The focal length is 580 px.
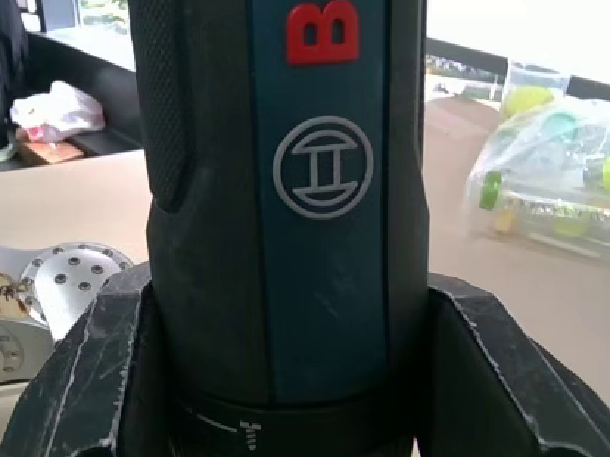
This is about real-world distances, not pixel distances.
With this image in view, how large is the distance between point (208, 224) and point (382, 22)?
0.096 feet

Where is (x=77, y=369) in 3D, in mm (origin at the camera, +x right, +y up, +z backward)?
(-26, -16, -63)

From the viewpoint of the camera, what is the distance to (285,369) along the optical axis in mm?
71

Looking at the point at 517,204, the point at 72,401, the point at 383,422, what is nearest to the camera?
the point at 72,401

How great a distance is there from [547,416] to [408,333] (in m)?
0.02

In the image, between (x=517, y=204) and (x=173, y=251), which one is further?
(x=517, y=204)

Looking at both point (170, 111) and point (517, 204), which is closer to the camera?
point (170, 111)

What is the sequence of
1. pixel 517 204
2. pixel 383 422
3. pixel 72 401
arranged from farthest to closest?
pixel 517 204 > pixel 383 422 > pixel 72 401

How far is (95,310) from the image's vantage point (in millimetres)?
74

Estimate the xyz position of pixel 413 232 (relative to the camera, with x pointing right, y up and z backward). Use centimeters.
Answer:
(1.3, 0.0, -7.3)

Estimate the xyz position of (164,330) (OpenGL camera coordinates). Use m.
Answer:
(-0.019, -0.014, -0.077)

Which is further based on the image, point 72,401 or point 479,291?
point 479,291

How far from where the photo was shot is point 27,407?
59mm

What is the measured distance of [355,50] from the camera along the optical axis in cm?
6.3

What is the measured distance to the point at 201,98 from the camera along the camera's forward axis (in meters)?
0.06

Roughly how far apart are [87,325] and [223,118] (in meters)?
0.03

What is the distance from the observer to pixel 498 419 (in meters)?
0.06

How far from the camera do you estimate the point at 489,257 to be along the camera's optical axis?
1.654 feet

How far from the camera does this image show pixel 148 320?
0.238 ft

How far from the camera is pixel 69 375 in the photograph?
62 millimetres

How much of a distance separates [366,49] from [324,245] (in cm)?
2.2

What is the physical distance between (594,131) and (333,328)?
1.795 ft

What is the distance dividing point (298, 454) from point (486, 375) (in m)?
0.03
